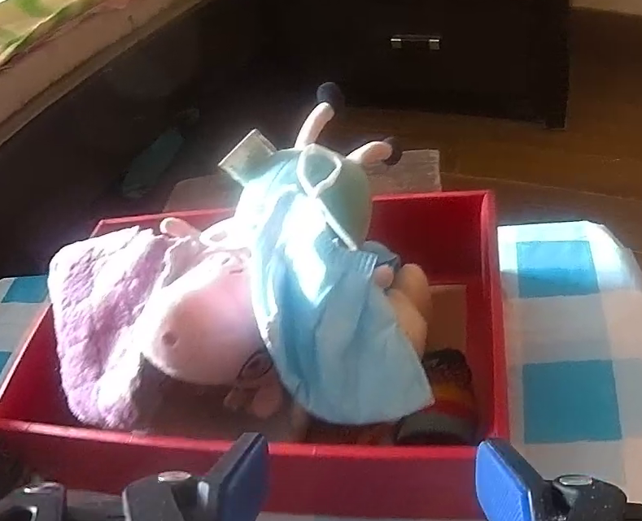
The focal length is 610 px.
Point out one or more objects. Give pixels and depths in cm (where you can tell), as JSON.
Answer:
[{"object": "red box", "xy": [277, 468]}, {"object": "light blue face mask", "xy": [334, 322], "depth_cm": 25.8}, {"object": "purple towel", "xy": [107, 314], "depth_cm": 31.5}, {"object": "pink plush pig", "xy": [196, 342], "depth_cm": 25.7}]

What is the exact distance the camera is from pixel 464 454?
236mm

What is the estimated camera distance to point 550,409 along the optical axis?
0.32 metres

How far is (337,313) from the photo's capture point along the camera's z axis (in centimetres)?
25.8

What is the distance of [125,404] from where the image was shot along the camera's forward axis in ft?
0.91

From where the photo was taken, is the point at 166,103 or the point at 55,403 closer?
the point at 55,403

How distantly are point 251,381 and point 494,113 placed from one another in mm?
916

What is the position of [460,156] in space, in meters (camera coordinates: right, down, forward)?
(0.235, -0.180, 1.009)

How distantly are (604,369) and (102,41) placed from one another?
736mm

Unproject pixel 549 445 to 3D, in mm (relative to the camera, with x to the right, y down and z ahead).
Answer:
(122, 98, 298)

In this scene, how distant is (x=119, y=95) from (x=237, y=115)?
364 millimetres

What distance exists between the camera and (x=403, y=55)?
41.79 inches

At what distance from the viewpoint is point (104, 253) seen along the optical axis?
1.110 feet

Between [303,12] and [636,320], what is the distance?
92.8cm

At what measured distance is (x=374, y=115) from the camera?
1.16 m

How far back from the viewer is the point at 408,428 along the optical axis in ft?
0.90

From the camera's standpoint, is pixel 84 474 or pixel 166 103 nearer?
pixel 84 474

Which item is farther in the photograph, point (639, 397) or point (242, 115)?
point (242, 115)
